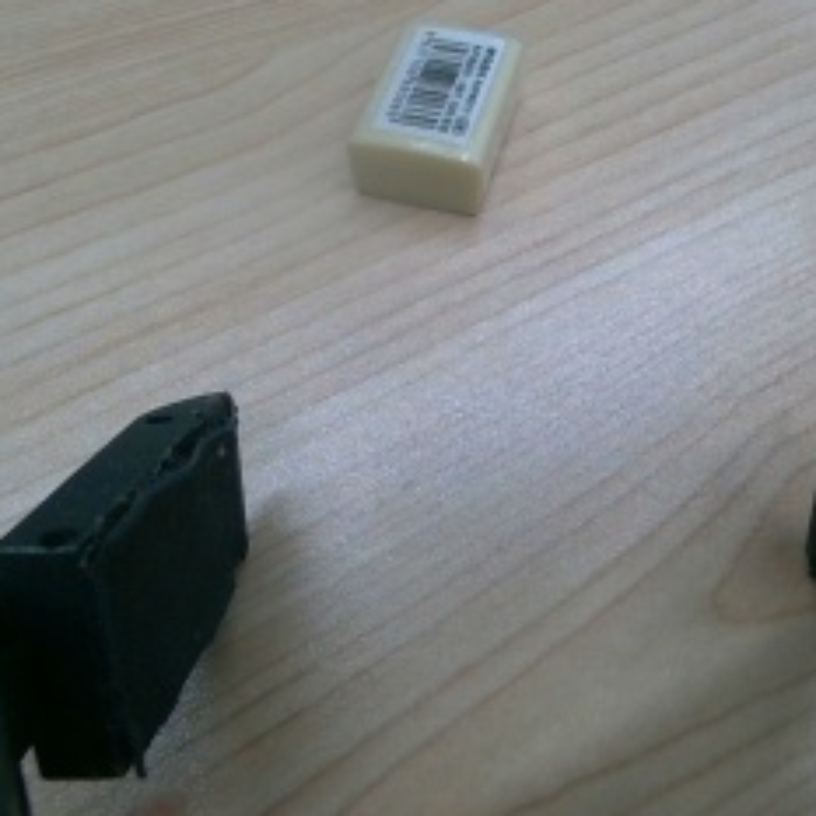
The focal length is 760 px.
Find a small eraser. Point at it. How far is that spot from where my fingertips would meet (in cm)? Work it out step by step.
Where the fingertips would meet: at (516, 446), depth ≈ 11.4 cm
Small eraser: at (439, 113), depth ≈ 12.6 cm
Forward = object depth - fingertip depth = 12.6 - 11.4 = 1.2 cm
Right of the fingertips ≈ -1.2 cm
Down from the fingertips ≈ -5.4 cm
Distance = sqrt(forward^2 + right^2 + down^2) = sqrt(1.2^2 + (-1.2)^2 + (-5.4)^2) = 5.7 cm
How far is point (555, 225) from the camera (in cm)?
13.2
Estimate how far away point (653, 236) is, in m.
0.131
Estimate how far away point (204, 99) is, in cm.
14.6
